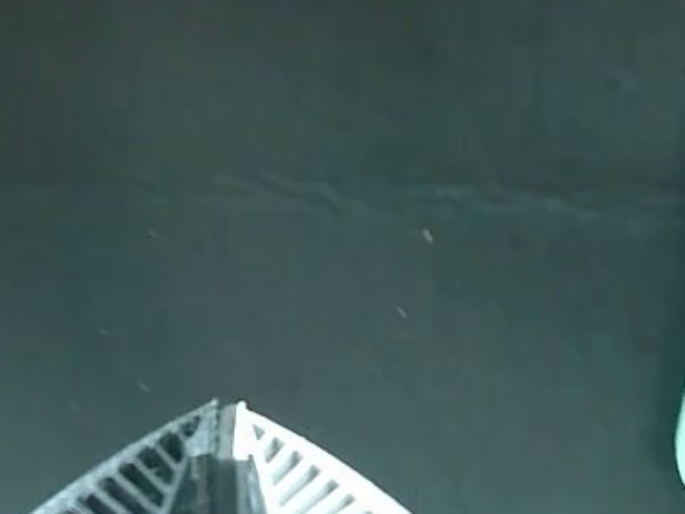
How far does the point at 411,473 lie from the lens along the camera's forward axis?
0.288m

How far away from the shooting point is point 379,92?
315 millimetres

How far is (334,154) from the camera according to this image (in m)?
0.316

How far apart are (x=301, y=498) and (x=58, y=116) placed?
11.13 inches

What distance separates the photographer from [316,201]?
1.031 feet

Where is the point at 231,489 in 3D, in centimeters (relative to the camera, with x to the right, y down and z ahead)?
(-1.7, 3.7, 12.5)

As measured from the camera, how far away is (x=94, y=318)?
0.330m

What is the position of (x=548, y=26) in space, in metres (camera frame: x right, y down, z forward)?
(0.074, -0.082, 0.304)

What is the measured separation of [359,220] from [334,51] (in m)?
0.068

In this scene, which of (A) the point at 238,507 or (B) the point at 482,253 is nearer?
(A) the point at 238,507

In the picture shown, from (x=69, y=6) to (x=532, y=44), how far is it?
0.198 metres

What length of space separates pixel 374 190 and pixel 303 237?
3.2 centimetres

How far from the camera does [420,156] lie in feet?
1.009

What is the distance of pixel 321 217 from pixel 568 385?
4.26 inches

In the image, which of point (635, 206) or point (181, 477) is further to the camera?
point (635, 206)

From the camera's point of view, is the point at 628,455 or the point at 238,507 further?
the point at 628,455

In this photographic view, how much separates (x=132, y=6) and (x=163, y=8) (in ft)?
0.049

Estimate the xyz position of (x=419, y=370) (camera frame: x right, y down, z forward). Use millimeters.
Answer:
(28, 41, 294)

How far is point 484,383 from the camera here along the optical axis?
288mm

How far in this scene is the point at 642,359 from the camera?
0.276 m

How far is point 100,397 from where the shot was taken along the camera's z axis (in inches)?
12.70
